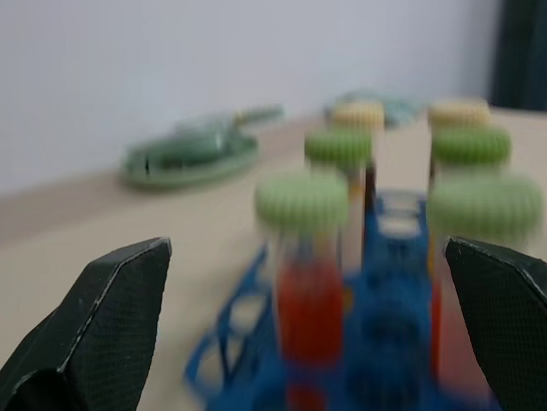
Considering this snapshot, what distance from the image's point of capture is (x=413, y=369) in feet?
0.499

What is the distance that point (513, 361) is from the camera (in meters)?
0.073

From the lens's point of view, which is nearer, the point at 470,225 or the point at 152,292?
the point at 152,292

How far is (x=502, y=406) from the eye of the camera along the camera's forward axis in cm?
7.7

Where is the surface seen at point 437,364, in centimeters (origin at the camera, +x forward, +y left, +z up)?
(14.5, -6.2, -6.0)

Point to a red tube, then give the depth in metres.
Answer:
(309, 277), 0.142 metres

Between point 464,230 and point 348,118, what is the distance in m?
0.141

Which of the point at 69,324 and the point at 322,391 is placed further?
the point at 322,391

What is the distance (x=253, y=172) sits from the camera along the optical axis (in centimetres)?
52.9

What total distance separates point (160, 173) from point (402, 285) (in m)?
0.380

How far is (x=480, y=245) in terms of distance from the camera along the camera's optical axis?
0.089 m

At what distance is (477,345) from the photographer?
0.086m

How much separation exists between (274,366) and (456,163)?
0.118 metres

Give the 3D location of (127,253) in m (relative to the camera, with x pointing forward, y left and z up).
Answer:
(0.081, 0.030, -0.010)

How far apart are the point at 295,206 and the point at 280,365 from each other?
7.1 centimetres

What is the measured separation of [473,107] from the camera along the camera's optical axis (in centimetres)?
22.4

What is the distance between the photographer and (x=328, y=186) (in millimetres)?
136

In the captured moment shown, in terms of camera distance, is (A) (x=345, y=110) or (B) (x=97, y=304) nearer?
(B) (x=97, y=304)
